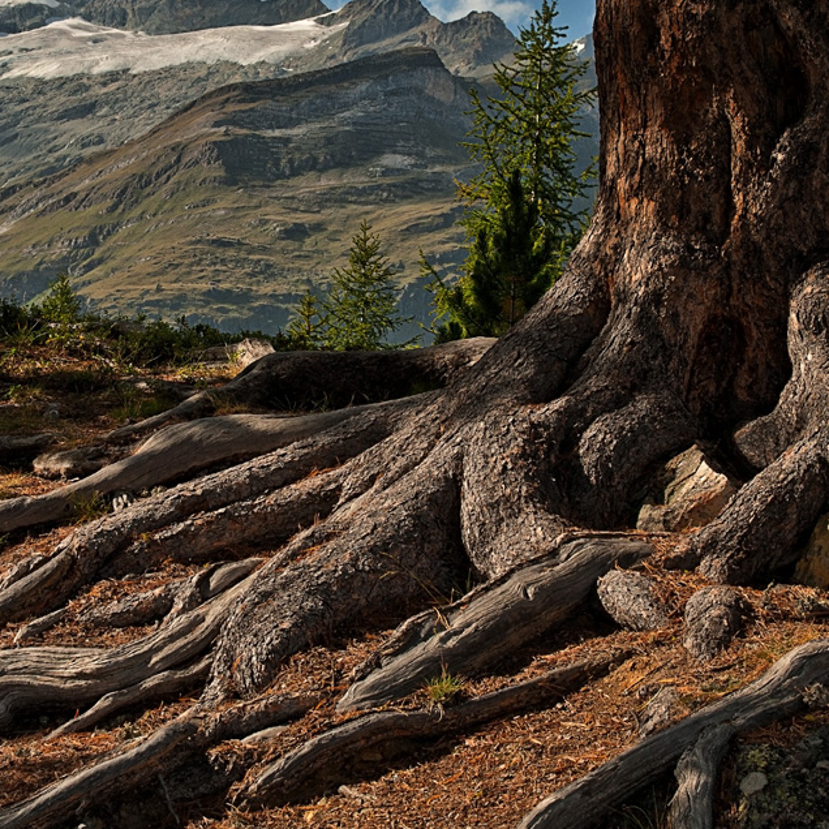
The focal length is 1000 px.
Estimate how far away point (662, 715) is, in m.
4.49
